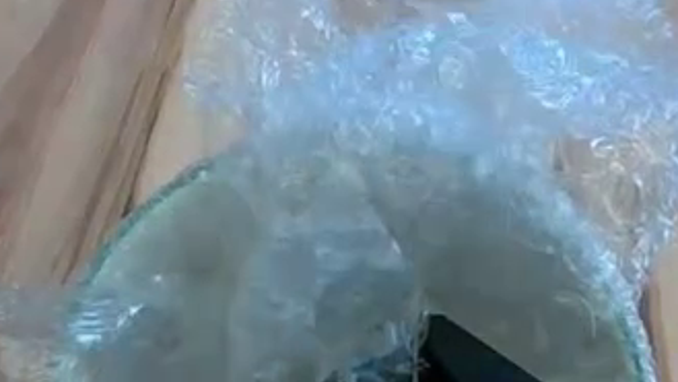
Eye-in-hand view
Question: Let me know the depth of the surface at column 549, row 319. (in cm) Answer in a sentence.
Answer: The range from the camera to the surface at column 549, row 319 is 11 cm.

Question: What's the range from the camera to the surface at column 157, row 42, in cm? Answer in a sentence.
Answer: The distance between the lens and the surface at column 157, row 42 is 26 cm.

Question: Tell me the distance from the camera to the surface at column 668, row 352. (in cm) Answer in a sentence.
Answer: The distance between the camera and the surface at column 668, row 352 comes out to 21 cm.

